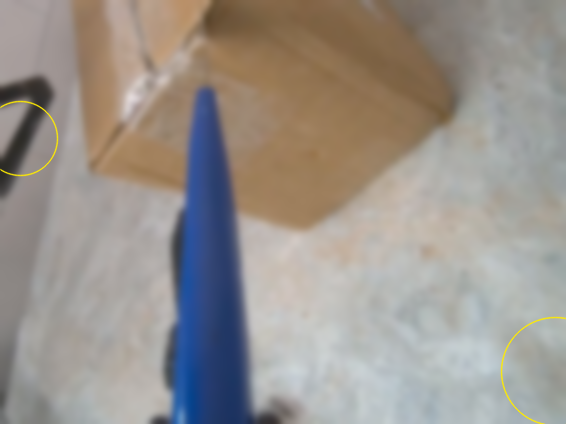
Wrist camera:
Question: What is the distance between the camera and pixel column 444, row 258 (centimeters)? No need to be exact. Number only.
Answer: 27

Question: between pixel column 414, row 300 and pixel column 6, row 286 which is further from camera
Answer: pixel column 6, row 286

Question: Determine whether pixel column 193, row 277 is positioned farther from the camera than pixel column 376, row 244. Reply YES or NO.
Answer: NO

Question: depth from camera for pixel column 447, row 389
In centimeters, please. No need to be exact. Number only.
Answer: 26

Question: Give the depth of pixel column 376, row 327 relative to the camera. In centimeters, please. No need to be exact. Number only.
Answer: 29

